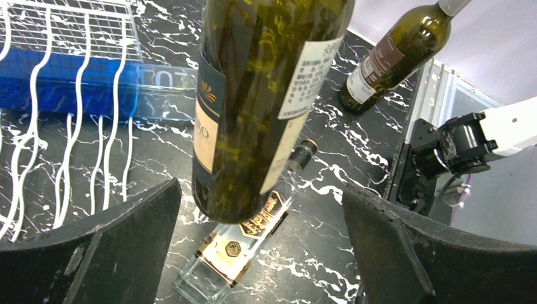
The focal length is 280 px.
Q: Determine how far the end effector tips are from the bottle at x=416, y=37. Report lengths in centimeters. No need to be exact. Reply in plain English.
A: 36 cm.
